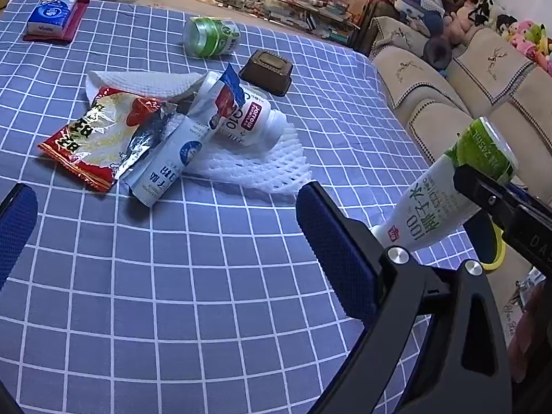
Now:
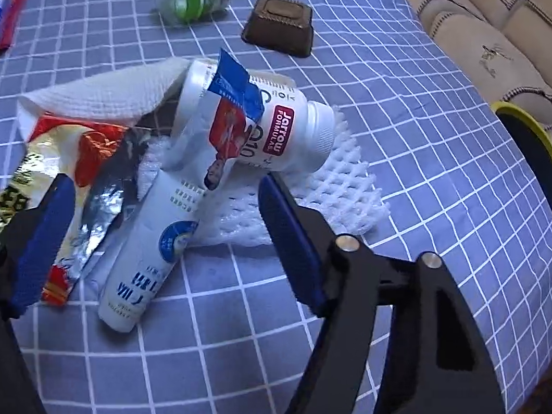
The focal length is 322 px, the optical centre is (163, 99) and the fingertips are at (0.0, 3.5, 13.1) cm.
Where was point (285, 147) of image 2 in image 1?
[253, 126]
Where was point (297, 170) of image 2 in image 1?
[258, 146]
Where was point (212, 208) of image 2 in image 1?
[204, 153]
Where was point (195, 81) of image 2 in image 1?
[209, 81]
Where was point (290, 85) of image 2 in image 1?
[262, 96]
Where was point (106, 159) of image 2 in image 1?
[149, 114]
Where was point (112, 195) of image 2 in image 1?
[145, 138]
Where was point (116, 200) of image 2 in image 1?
[147, 142]
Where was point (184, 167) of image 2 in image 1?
[199, 115]
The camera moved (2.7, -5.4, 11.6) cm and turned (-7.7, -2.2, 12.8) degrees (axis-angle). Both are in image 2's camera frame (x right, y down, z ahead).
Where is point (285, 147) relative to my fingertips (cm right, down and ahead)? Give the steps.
In image 1: (253, 126)
Lens distortion: small
Corrected for the turn = (253, 126) rotated by (7.7, 2.2, -12.8) degrees = (266, 61)
Disparity in y = 61 - 147 = -86 px
Pixels from centre = 61 - 99 = -38 px
Depth = (focal length * move down - pixels from centre * move ahead) / disparity = (322 * (-5.4) - (-38) * 11.6) / (-86) = (-1738.8 - (-440.8)) / (-86) = -1298 / (-86) = 15.1 cm
Right of the camera ~ 6.1 cm
Down from the camera ~ 2.4 cm
From the fingertips = (right, down, depth) - fingertips = (6.1, 2.4, 15.1) - (0.0, 3.5, 13.1) = (6.1, -1.1, 2.0) cm
Would closing now pinch that exact spot? no
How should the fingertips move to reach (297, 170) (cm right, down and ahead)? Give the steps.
In image 1: (258, 146)
Lens distortion: significant, but it mostly cancels in the depth
Corrected for the turn = (258, 146) rotated by (7.7, 2.2, -12.8) degrees = (274, 79)
Disparity in y = 79 - 170 = -91 px
Pixels from centre = 79 - 99 = -20 px
Depth = (focal length * move down - pixels from centre * move ahead) / disparity = (322 * (-5.4) - (-20) * 11.6) / (-91) = (-1738.8 - (-232)) / (-91) = -1506.8 / (-91) = 16.6 cm
Right of the camera ~ 7.5 cm
Down from the camera ~ 4.0 cm
From the fingertips = (right, down, depth) - fingertips = (7.5, 4.0, 16.6) - (0.0, 3.5, 13.1) = (7.5, 0.5, 3.5) cm
Would closing now pinch that exact spot? no
